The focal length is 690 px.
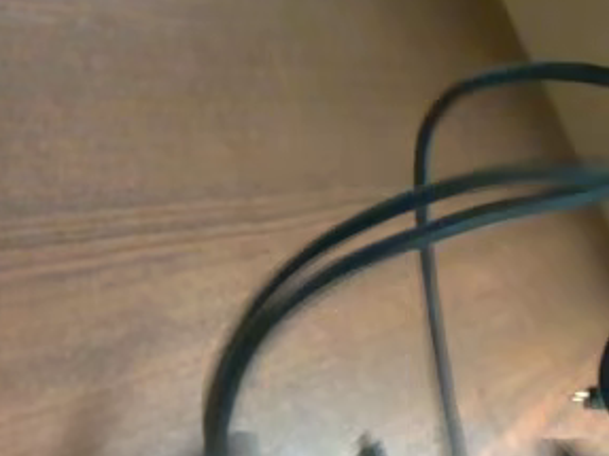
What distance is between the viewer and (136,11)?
52.3 centimetres

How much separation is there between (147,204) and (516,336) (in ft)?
1.262

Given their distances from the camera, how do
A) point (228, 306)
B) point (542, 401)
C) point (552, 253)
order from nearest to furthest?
point (228, 306) < point (542, 401) < point (552, 253)

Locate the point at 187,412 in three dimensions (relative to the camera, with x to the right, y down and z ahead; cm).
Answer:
(-6.7, 10.9, 42.1)

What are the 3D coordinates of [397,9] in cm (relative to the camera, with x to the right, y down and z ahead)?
(10.6, -24.5, 76.5)

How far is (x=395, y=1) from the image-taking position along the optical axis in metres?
0.768

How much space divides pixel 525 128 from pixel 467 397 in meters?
0.411

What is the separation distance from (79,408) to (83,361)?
0.025 m

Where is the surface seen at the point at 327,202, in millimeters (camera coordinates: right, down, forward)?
(21, -21, 566)

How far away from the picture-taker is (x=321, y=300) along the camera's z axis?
521 mm

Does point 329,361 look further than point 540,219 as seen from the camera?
No

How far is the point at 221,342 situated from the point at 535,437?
0.332m

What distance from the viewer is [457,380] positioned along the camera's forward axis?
579mm

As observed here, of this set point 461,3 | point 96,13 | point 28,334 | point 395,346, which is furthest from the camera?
point 461,3

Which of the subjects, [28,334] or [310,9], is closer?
[28,334]

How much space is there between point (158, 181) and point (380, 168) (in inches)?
8.97

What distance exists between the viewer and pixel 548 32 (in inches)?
36.53

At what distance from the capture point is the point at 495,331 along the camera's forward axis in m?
0.637

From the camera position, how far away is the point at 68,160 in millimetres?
442

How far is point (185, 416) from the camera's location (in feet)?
1.376

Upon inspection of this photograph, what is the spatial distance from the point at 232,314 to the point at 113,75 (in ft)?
0.594

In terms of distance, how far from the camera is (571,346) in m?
0.715

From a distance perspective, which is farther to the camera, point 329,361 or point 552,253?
point 552,253
